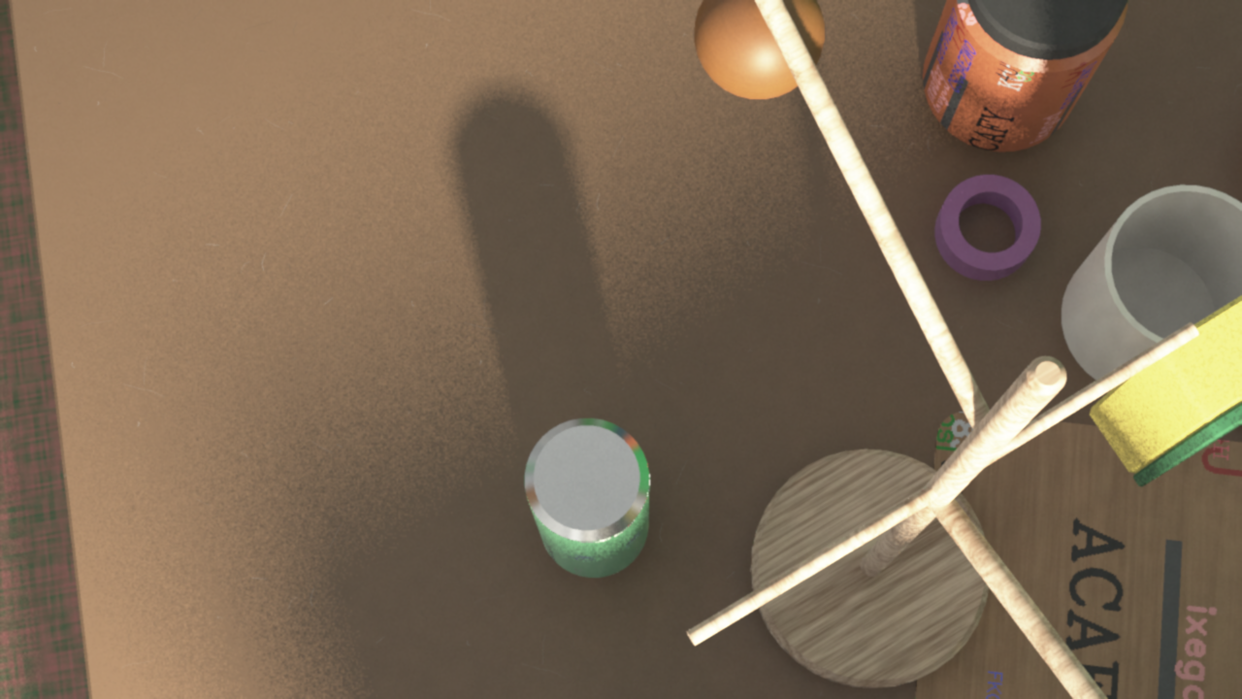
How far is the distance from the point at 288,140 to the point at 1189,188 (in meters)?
0.447

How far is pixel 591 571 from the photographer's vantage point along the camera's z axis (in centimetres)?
89.6

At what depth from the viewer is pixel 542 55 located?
0.990 m

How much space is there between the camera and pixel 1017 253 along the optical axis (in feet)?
3.089

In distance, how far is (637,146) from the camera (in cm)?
97.7

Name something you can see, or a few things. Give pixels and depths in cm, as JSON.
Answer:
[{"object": "can", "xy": [589, 496], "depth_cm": 79.9}]

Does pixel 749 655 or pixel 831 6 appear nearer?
pixel 749 655

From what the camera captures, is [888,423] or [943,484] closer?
[943,484]

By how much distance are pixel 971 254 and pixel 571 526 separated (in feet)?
0.892

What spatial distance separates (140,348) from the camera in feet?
3.132

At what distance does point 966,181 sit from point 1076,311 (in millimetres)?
87

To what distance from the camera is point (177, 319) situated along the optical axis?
0.958 metres

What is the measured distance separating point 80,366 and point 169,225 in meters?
0.084

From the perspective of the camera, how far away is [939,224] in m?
0.949

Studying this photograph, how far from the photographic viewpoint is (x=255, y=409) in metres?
0.947

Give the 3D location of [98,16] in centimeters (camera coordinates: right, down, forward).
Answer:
(-27.5, -17.5, 99.8)

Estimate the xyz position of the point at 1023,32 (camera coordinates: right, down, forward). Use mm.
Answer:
(180, -142, 848)

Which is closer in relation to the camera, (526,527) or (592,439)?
(592,439)
